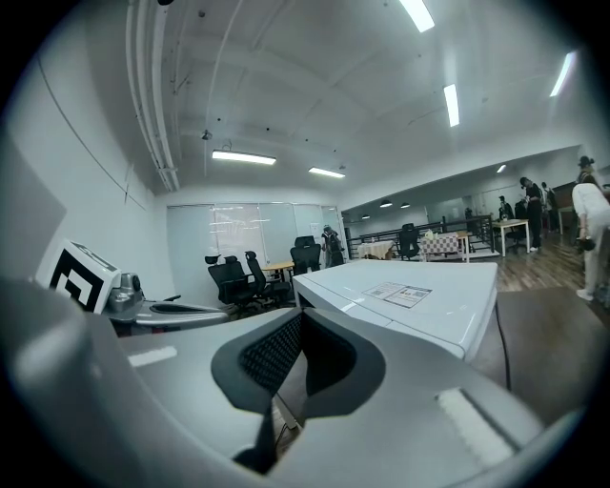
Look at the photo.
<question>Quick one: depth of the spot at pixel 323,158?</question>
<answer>4.03 m</answer>
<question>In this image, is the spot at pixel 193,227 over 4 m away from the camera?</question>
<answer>no</answer>
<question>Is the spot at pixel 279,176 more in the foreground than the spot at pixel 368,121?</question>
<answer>no</answer>
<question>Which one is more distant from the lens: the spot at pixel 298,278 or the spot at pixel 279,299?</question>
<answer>the spot at pixel 279,299</answer>
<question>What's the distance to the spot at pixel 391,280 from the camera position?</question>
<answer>0.25 m</answer>
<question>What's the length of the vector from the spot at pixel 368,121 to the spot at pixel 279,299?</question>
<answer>4.44 m</answer>
